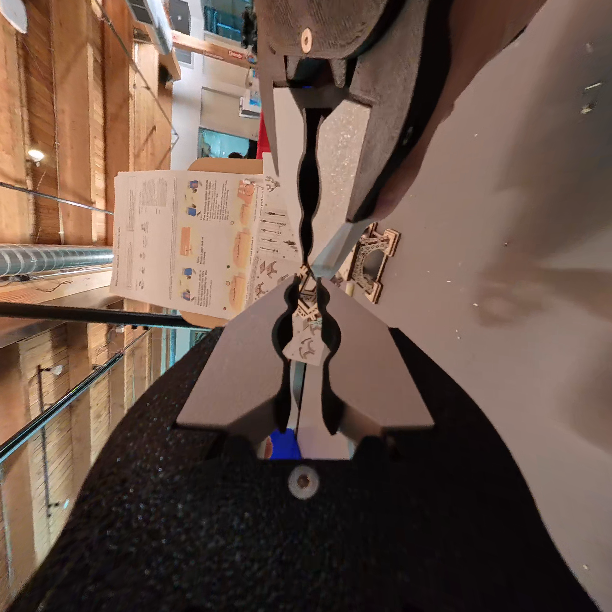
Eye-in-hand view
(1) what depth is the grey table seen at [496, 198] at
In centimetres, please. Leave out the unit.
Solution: 16.5
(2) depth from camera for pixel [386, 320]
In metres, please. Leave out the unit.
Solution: 0.281
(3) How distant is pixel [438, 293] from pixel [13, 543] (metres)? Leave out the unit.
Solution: 5.519
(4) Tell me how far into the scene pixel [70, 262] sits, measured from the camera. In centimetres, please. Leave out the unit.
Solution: 265.3
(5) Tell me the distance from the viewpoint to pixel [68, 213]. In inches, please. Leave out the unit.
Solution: 140.1
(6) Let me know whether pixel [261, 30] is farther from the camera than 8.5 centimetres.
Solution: Yes.
